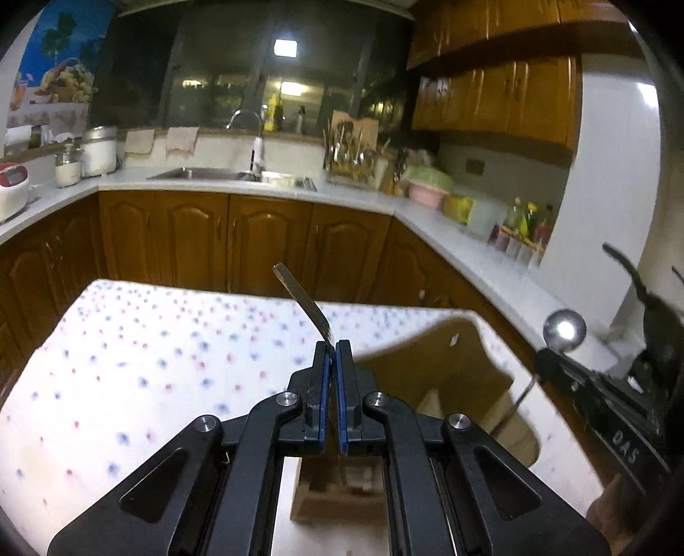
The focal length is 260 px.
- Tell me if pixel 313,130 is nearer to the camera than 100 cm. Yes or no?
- no
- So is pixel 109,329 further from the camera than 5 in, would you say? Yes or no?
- yes
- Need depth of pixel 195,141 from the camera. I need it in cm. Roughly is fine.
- about 127 cm
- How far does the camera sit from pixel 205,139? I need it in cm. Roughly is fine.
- about 128 cm
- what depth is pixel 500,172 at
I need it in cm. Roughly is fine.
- about 108 cm
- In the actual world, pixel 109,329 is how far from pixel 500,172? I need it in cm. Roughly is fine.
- about 158 cm
